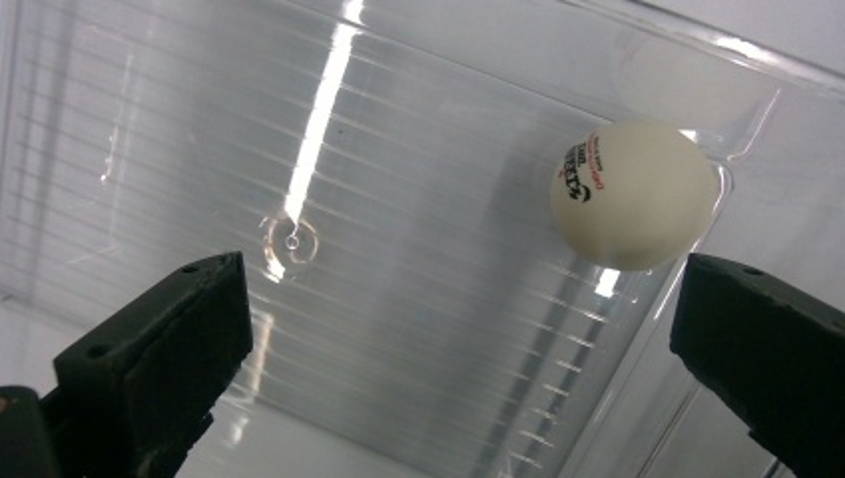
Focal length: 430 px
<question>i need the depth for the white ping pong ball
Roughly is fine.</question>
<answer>10 centimeters</answer>
